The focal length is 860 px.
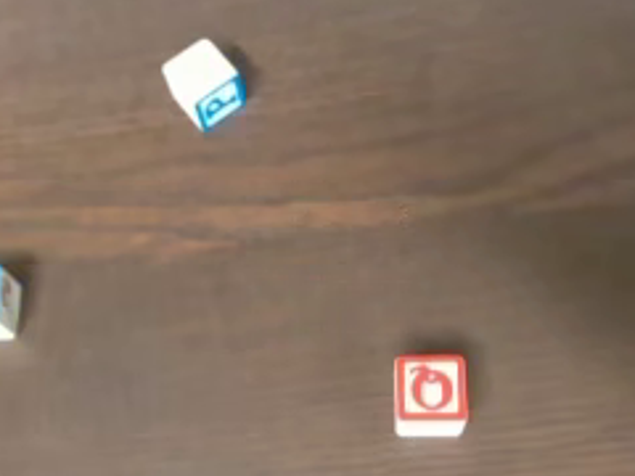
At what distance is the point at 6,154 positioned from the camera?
0.48 meters

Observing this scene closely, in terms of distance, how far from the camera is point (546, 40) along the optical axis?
48.3 centimetres

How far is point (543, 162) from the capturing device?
0.45 m

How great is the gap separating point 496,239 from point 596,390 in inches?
3.43

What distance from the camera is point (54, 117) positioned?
0.49m

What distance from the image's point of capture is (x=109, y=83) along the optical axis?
0.50m

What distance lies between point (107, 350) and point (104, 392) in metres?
0.02

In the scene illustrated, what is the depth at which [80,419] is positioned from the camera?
413 millimetres

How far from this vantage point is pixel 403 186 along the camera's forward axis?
45.4cm

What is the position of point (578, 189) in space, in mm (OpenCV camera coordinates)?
(129, -23, 445)

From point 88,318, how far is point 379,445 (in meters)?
0.16

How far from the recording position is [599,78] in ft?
1.55

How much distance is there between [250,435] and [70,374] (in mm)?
98

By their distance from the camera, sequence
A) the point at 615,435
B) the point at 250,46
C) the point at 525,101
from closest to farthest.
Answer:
the point at 615,435
the point at 525,101
the point at 250,46

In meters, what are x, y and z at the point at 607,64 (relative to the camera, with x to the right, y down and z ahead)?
(0.150, -0.089, 0.474)

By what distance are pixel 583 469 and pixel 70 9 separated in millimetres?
385

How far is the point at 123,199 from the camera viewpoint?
0.46 meters

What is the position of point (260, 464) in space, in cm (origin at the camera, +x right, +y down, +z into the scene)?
(-2.7, 10.7, 39.8)

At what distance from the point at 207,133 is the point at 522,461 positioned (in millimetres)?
236

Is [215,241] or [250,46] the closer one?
[215,241]

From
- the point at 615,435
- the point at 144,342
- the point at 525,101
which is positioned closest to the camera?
the point at 615,435

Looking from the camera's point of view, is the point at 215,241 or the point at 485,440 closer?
the point at 485,440
